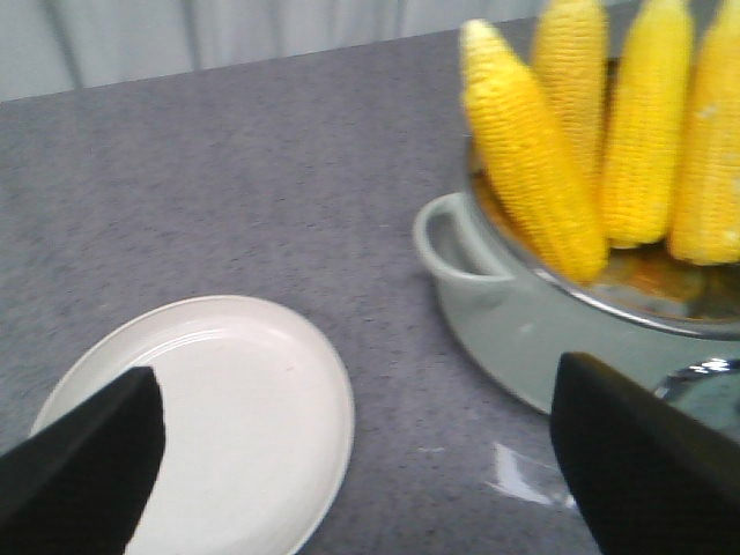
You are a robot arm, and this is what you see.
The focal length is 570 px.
### How far to the left or right of where the gripper is pointing is the pot?
right: 148 mm

### How far should the hand move laterally to line up with the white plate?
left: 68 mm

### Tell me the sideways offset of the corn at pixel (517, 132) relative to the end effector.
right: 89 mm

